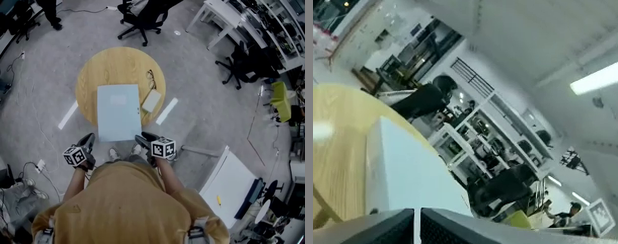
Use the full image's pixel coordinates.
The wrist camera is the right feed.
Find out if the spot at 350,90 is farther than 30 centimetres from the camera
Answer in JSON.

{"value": true}

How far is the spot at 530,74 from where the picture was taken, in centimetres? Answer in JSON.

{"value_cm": 380.7}

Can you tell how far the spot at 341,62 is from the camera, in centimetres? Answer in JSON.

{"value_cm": 261.8}

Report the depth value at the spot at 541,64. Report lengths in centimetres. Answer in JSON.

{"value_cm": 317.1}

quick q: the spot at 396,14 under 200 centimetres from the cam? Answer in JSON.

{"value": false}

